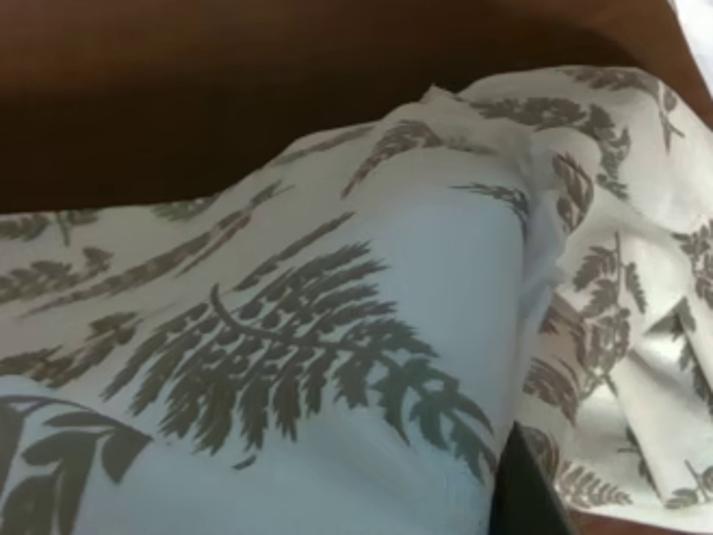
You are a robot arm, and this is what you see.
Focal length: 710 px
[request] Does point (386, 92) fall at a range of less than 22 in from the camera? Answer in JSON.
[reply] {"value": true}
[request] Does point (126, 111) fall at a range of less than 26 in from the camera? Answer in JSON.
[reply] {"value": true}
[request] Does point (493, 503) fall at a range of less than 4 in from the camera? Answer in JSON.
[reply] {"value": true}
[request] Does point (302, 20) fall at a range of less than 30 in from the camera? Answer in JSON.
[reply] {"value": true}
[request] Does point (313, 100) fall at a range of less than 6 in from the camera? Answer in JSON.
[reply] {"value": false}
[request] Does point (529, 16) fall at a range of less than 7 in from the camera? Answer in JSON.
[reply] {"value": false}
